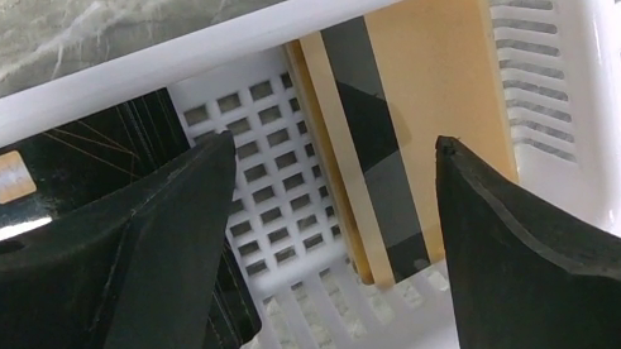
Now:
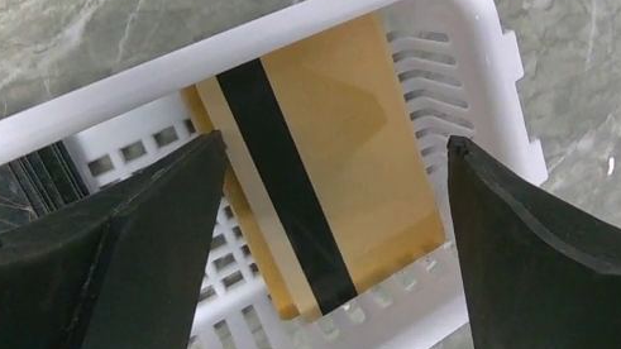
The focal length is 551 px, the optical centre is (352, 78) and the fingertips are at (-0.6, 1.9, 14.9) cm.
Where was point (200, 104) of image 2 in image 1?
[302, 59]
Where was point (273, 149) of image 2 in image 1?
[366, 110]
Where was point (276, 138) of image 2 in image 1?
[370, 99]
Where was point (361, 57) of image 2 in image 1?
[461, 21]
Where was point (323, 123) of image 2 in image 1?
[418, 87]
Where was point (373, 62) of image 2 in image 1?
[473, 27]
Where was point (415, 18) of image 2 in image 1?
out of view
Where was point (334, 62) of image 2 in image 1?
[435, 25]
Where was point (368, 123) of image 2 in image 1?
[460, 90]
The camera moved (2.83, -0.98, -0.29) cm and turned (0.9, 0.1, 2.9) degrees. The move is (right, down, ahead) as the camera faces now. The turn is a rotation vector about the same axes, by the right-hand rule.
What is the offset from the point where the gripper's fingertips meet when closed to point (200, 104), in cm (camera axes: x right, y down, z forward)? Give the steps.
Same point in image 1: (302, 59)
Lens distortion: small
With the camera's turn undone = (302, 59) rotated by (-0.9, -0.1, -2.9) degrees = (300, 70)
Shift in x = 300 - 200 = 100 px
Pixels from centre = 300 - 352 = -52 px
Depth = (focal length * move right - pixels from centre * move ahead) / shift = (551 * 2.83 - (-52) * (-0.29)) / 100 = (1559.33 - 15.08) / 100 = 1544.25 / 100 = 15.4 cm
Right of the camera = (x - centre x) * depth / focal length = (200 - 352) * 15.4 / 551 = -4.2 cm
Down from the camera = (y - centre y) * depth / focal length = (104 - 78) * 15.4 / 551 = 0.7 cm
Offset = (right, down, depth) - fingertips = (-4.2, 0.7, 15.4) - (-0.6, 1.9, 14.9) = (-3.6, -1.2, 0.5) cm
Between the fingers? maybe
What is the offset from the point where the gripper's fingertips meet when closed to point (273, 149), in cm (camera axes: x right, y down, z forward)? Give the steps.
Same point in image 1: (366, 110)
Lens distortion: small
With the camera's turn undone = (366, 110) rotated by (-0.9, -0.1, -2.9) degrees = (367, 118)
Shift in x = 367 - 273 = 94 px
Pixels from centre = 367 - 352 = 15 px
Depth = (focal length * move right - pixels from centre * move ahead) / shift = (551 * 2.83 - 15 * (-0.29)) / 94 = (1559.33 - (-4.35)) / 94 = 1563.68 / 94 = 16.6 cm
Right of the camera = (x - centre x) * depth / focal length = (273 - 352) * 16.6 / 551 = -2.4 cm
Down from the camera = (y - centre y) * depth / focal length = (149 - 78) * 16.6 / 551 = 2.1 cm
Offset = (right, down, depth) - fingertips = (-2.4, 2.1, 16.6) - (-0.6, 1.9, 14.9) = (-1.8, 0.2, 1.7) cm
Between the fingers? maybe
